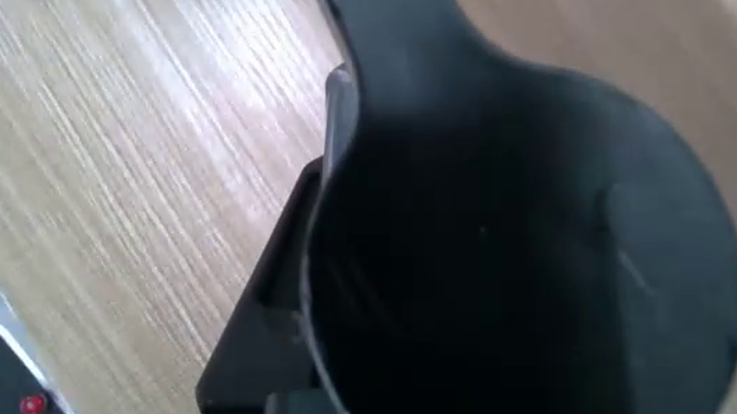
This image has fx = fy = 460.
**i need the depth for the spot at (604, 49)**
Roughly 30.3 centimetres

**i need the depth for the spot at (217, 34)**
Roughly 26.5 centimetres

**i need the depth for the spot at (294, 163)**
Roughly 25.2 centimetres

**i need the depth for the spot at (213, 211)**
Roughly 24.1 centimetres

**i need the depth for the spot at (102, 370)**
Roughly 21.8 centimetres

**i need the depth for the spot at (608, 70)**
Roughly 29.6 centimetres

